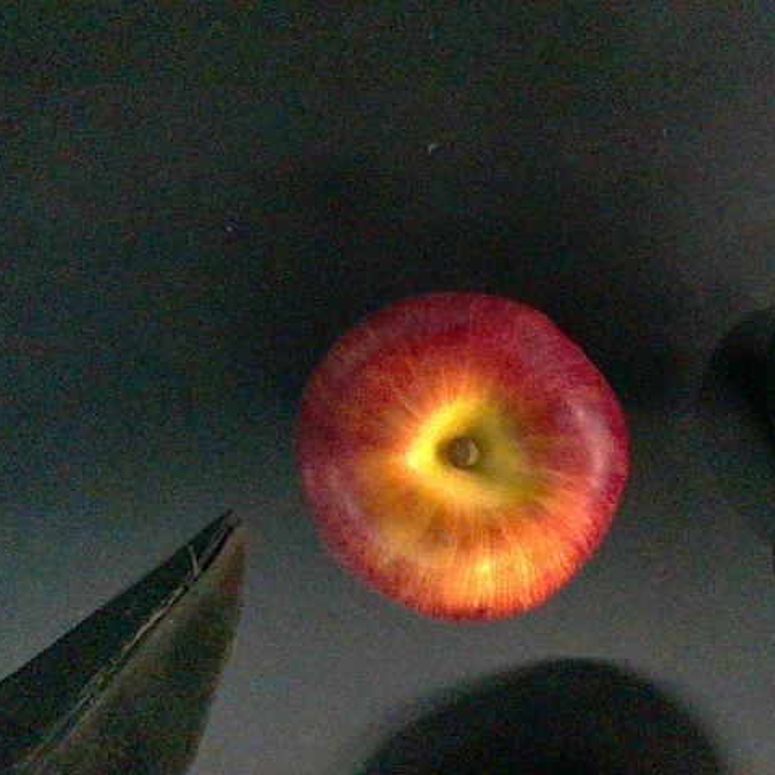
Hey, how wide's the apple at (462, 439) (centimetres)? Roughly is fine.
To fit around the apple at (462, 439), the fingers should spread 7 centimetres.
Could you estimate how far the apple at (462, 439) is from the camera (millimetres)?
From where the picture was taken, the apple at (462, 439) is about 139 millimetres away.
